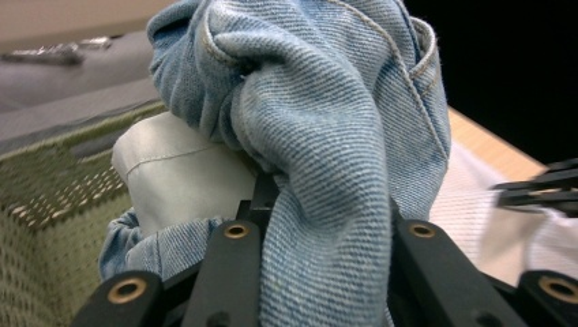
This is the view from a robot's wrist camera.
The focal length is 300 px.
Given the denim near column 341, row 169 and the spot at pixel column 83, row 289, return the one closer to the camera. The denim near column 341, row 169.
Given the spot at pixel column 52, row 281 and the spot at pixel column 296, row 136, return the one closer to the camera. The spot at pixel column 296, row 136.
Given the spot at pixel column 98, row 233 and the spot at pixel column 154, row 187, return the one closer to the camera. The spot at pixel column 154, row 187.
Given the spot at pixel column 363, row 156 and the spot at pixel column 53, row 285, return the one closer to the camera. The spot at pixel column 363, row 156.
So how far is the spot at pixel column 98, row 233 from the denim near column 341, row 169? Roughly 391 mm.
